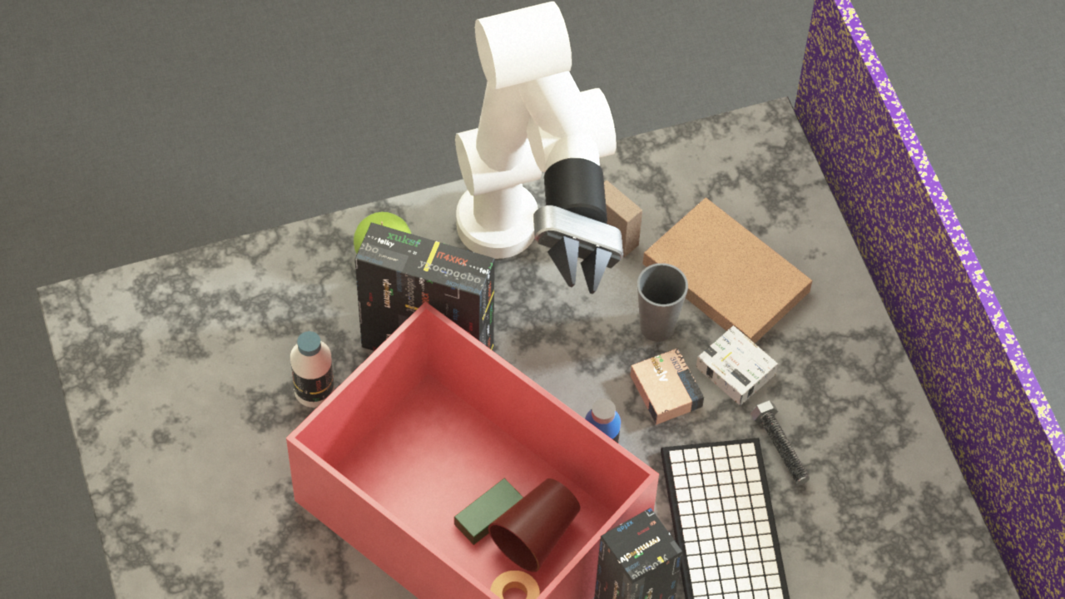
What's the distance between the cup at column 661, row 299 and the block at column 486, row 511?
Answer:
approx 39 centimeters
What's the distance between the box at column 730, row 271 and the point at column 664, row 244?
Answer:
approx 10 centimeters
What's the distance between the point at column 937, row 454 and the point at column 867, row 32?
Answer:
approx 145 centimeters
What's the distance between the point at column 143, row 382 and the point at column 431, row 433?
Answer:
approx 39 centimeters
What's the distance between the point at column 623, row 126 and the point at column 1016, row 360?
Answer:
approx 150 centimeters
